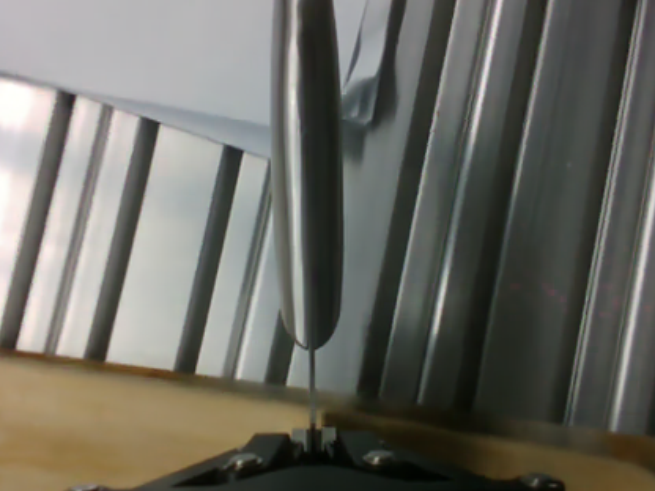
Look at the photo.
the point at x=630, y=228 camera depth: 11.9 inches
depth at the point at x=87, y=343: 12.2 inches
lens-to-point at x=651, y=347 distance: 11.7 inches
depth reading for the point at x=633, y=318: 11.8 inches
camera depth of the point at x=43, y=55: 12.4 inches
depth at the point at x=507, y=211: 12.1 inches
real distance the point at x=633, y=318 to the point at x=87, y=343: 9.2 inches
